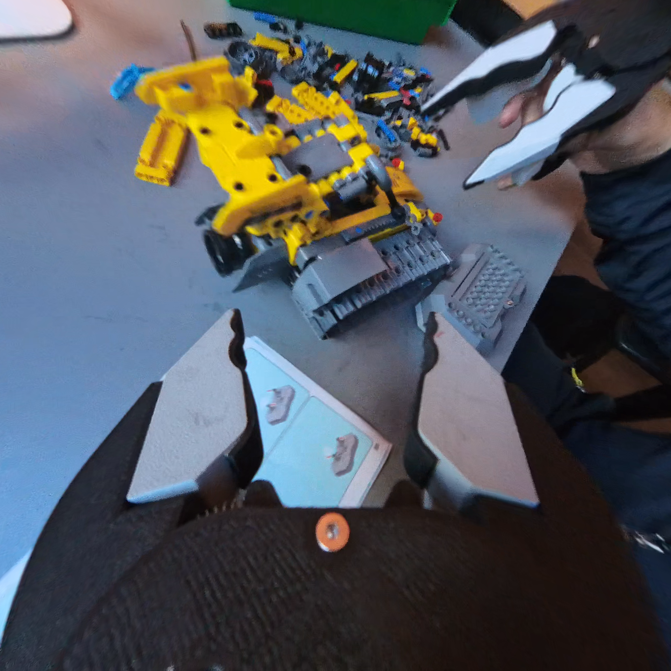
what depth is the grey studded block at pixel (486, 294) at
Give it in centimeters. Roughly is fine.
22
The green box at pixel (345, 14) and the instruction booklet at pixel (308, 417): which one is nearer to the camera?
instruction booklet
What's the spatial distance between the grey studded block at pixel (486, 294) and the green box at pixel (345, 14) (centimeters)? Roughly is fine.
40
